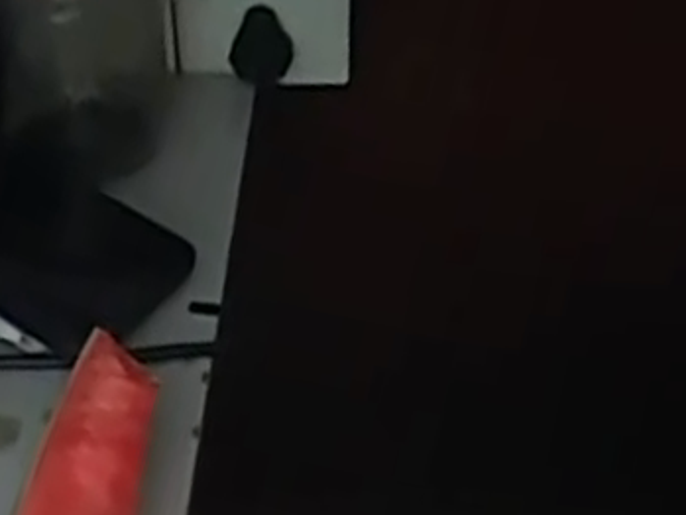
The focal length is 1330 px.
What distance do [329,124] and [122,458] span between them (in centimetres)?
29.1

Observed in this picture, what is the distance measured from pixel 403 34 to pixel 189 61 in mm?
110

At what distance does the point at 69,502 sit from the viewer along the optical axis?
0.442 metres

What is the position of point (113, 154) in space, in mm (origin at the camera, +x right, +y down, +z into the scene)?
(-108, -49, 623)

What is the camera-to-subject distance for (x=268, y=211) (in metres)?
0.749

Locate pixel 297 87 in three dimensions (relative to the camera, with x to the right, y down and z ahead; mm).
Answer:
(-24, -87, 694)

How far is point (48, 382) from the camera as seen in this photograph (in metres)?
0.517

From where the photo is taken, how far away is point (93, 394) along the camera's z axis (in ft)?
1.515

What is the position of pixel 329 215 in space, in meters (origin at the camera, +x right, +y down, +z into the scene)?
(-0.009, -0.023, 0.743)

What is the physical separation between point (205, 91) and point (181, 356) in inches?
7.91

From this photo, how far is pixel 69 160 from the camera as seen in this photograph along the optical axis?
588mm

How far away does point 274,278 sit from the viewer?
0.791 metres

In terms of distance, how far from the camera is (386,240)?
29.71 inches

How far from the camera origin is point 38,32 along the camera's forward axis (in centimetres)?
56.2

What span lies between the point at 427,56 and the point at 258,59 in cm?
8.5

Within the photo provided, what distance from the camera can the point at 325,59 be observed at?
682 millimetres

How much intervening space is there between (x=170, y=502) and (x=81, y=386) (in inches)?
2.37
